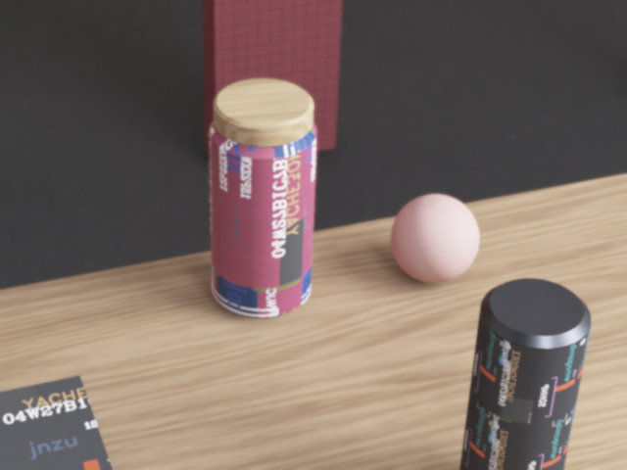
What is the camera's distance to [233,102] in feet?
2.61

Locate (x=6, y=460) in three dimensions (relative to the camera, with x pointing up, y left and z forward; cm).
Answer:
(-12.0, 16.3, 73.1)

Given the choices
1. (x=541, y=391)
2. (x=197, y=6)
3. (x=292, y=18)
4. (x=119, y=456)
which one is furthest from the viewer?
(x=197, y=6)

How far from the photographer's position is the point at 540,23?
319.4 centimetres

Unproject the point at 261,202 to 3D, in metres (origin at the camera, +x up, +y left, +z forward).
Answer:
(0.019, 0.030, 0.801)

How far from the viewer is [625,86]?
9.698 feet

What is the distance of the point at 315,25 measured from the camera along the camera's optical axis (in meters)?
2.54

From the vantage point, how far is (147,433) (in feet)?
2.53

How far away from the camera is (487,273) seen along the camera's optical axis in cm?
90.4

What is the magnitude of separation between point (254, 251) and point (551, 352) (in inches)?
9.30

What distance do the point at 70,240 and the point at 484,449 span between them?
5.977ft

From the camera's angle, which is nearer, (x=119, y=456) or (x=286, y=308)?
(x=119, y=456)

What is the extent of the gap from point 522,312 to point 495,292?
0.02 m

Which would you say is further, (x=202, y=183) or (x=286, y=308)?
(x=202, y=183)

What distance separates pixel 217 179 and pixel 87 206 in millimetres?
1750

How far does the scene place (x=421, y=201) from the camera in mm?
873

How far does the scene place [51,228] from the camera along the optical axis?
2459 mm
